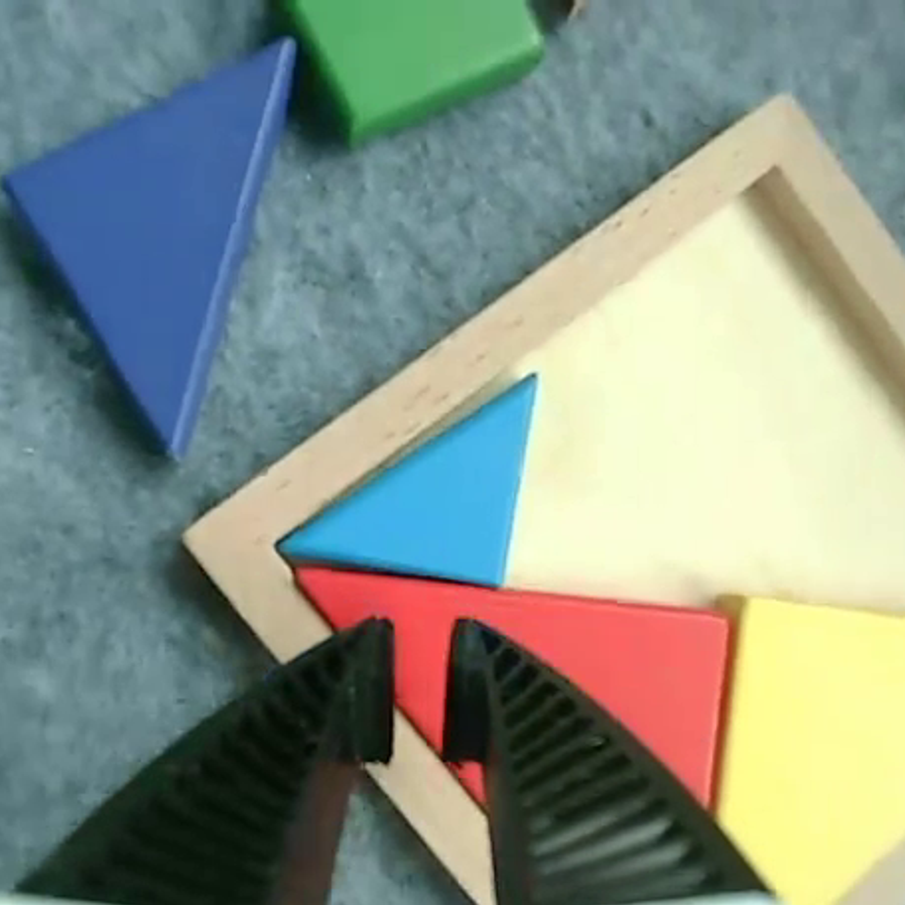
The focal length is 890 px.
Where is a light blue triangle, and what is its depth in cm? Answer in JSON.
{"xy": [437, 507], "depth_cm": 13.5}
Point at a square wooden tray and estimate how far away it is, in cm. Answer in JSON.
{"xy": [447, 366], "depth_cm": 13.7}
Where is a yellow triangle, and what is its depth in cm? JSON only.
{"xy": [884, 717], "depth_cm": 14.7}
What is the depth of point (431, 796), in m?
0.135
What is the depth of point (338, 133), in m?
0.142
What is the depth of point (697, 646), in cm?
14.2
